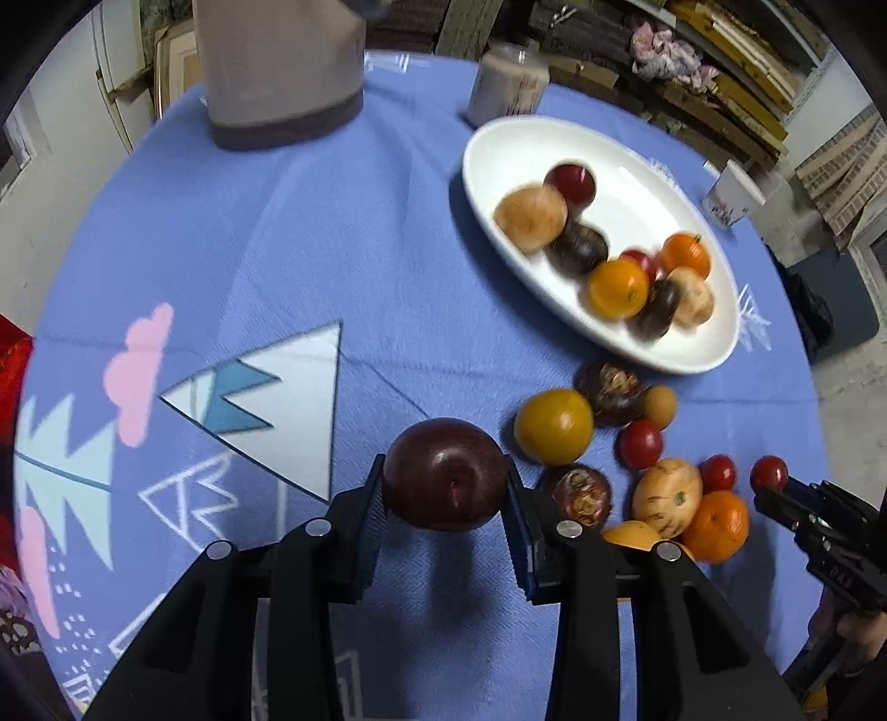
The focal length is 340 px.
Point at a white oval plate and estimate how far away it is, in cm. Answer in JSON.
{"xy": [638, 171], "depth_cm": 25.8}
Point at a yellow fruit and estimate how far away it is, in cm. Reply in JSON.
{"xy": [553, 426], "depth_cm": 14.0}
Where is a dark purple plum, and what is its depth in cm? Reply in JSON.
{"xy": [447, 473], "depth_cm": 9.4}
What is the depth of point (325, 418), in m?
0.155
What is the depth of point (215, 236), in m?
0.176
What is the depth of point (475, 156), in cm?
19.7
